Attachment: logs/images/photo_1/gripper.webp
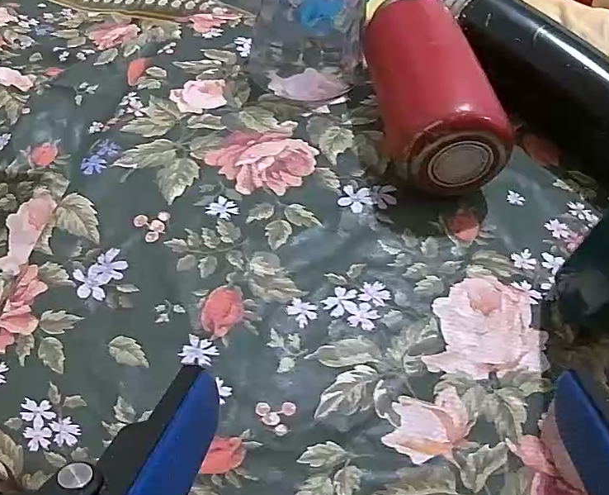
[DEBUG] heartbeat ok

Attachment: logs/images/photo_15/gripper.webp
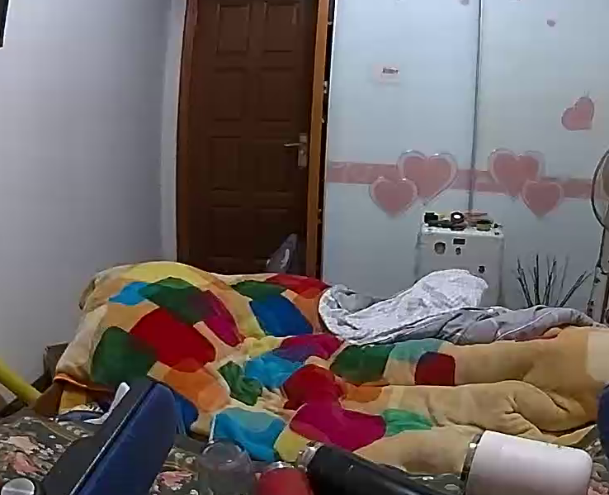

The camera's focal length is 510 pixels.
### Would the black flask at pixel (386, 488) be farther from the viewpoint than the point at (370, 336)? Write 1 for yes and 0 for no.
0

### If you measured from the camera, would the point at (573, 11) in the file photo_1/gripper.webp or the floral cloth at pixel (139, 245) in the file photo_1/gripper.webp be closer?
The floral cloth at pixel (139, 245) in the file photo_1/gripper.webp sits closer.

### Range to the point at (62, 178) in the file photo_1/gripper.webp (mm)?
It's 294 millimeters away.

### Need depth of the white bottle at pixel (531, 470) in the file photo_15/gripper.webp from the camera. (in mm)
Depth: 463 millimeters.

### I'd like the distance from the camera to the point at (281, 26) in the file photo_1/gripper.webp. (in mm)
That's 268 millimeters.

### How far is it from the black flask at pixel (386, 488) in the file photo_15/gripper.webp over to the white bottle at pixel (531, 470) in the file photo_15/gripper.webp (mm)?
roughly 156 millimeters

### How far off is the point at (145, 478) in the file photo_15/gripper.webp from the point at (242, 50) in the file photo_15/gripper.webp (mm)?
About 3107 millimeters.

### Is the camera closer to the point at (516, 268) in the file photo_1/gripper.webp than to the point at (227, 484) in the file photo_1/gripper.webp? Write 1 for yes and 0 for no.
0

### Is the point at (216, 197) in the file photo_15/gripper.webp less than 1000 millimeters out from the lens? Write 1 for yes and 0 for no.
0

